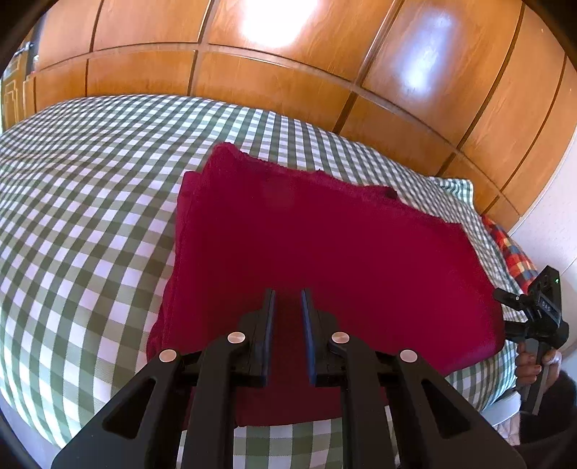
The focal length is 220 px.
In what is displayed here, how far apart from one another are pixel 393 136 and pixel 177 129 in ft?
1.70

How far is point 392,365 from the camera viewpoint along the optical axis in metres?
0.07

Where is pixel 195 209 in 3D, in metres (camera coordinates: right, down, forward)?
(-0.069, -0.024, 0.156)

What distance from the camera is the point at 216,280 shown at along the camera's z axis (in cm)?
13.1

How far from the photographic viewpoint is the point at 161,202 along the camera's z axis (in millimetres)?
185

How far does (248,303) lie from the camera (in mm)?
130

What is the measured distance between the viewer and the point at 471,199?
599mm

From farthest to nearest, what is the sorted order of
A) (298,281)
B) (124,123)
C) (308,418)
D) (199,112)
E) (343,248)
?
(199,112) > (124,123) > (343,248) > (298,281) > (308,418)

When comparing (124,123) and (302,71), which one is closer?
(124,123)

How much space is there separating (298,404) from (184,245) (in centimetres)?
12.1

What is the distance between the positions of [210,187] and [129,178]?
10.9 centimetres

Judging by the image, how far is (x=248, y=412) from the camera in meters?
0.09

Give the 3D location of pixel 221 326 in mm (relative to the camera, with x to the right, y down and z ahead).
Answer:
(-37, 47, 115)

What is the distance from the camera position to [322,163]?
340 mm

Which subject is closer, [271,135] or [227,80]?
[271,135]

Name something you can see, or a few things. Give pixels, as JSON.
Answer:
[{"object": "multicoloured checked cloth", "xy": [511, 252]}, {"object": "green-and-white checked bedcover", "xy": [90, 216]}]

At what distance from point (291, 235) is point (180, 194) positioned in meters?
0.11

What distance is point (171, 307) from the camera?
0.11 metres
